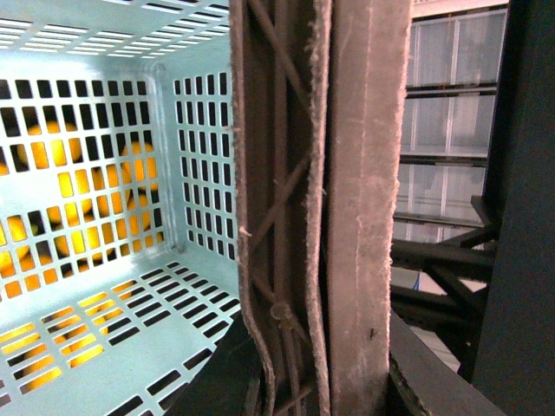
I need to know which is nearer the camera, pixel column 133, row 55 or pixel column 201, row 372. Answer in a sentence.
Comparing pixel column 133, row 55 and pixel column 201, row 372, the smaller distance from the camera belongs to pixel column 201, row 372.
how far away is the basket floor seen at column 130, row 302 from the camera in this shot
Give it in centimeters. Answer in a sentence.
Looking through the camera, the basket floor seen at column 130, row 302 is about 32.6 cm away.
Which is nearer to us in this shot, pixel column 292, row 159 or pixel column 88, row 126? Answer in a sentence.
For pixel column 292, row 159 versus pixel column 88, row 126, closer to the camera is pixel column 292, row 159.
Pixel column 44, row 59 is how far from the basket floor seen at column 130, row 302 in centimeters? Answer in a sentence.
The distance from the basket floor seen at column 130, row 302 to pixel column 44, row 59 is 21.5 cm.
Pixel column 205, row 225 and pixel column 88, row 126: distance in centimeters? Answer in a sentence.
The segment joining pixel column 205, row 225 and pixel column 88, row 126 has a length of 13.7 cm.
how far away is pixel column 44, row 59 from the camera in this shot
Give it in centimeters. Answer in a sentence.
The camera sees pixel column 44, row 59 at a depth of 25.7 cm.
